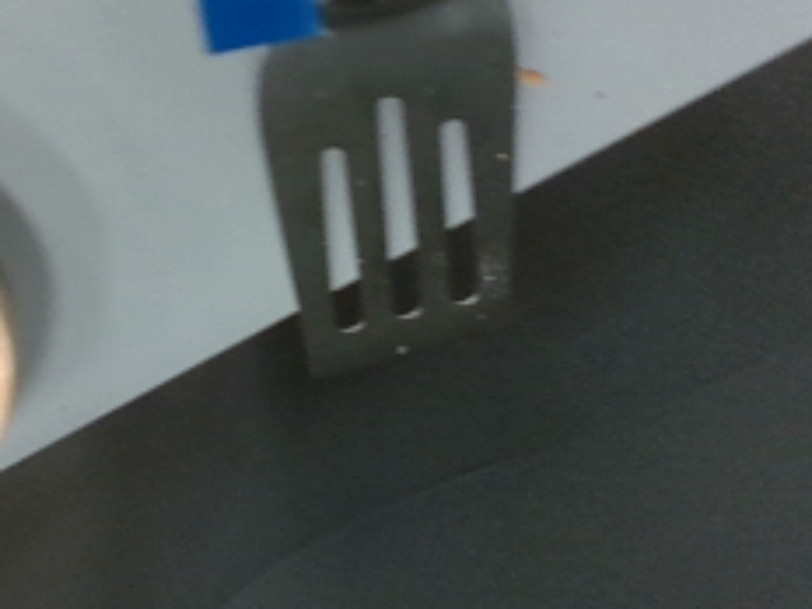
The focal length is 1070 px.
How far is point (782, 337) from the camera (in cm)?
31.7
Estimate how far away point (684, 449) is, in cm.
31.1
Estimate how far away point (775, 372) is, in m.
0.31
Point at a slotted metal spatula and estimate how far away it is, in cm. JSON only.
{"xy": [428, 47], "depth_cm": 16.7}
